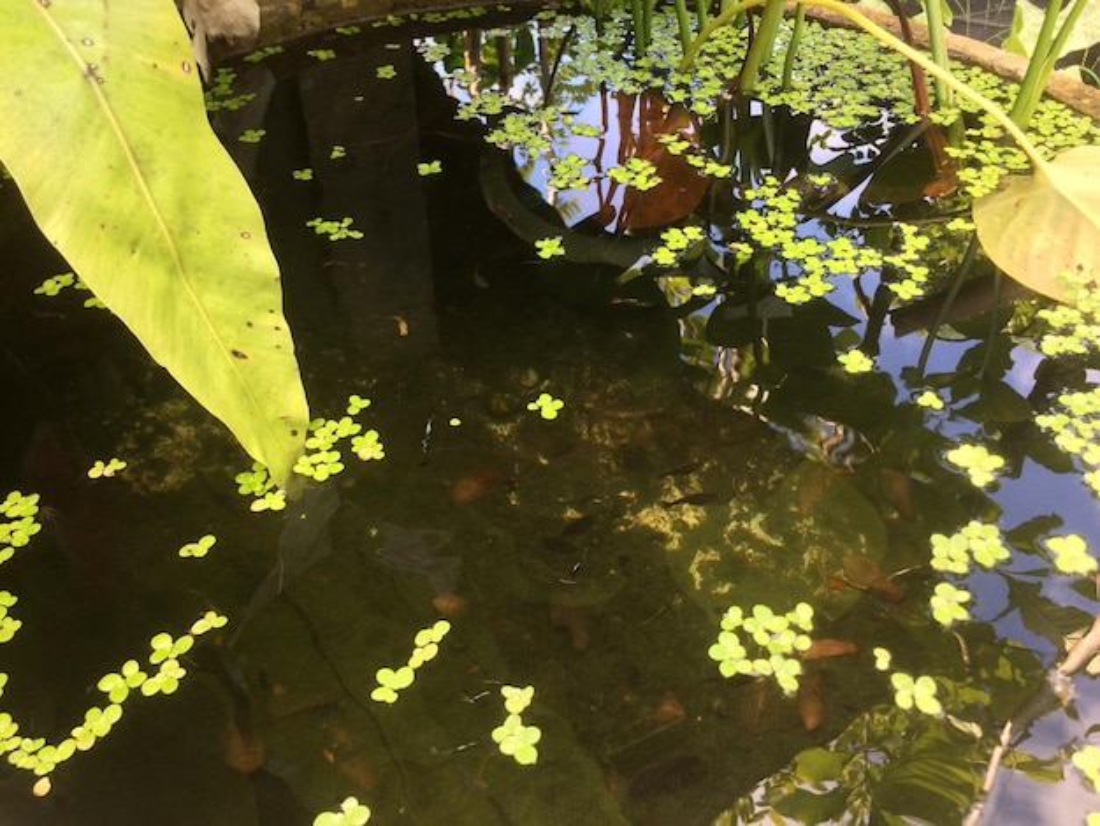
Q1. What is the distance between the camera and the clump of water plant near <765, 644>?
A) 28 cm
B) 19 cm
C) 43 cm
A1. C)

Q2. How far should the jaws open to grab the clump of water plant near <765, 644>?
A) 2 cm
B) 1 cm
C) 4 cm
A2. C)

